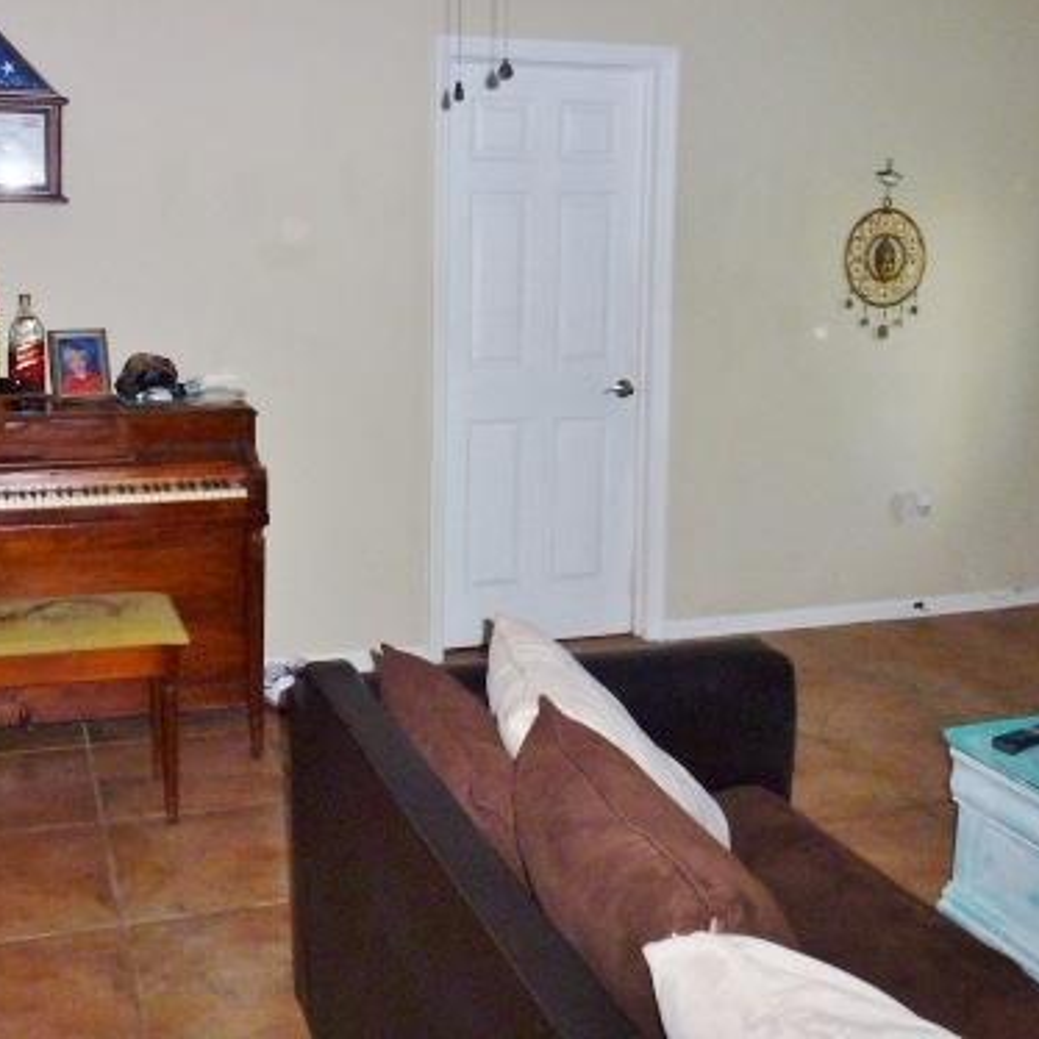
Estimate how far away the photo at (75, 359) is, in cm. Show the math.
Edges: (79, 328), (79, 399)
True span ≈ 21.3 cm
Span in pixels = 399 − 328 = 71 px
Focal length ≈ 1280 px
Distance = focal length × true span / span in pixels = 1280 × 21.3 / 71 = 384.0 cm
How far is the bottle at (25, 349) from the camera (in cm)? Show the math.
Edges: (27, 292), (27, 394)
True span ≈ 29.7 cm
Span in pixels = 394 − 292 = 102 px
Distance = focal length × true span / span in pixels = 1280 × 29.7 / 102 = 372.7 cm
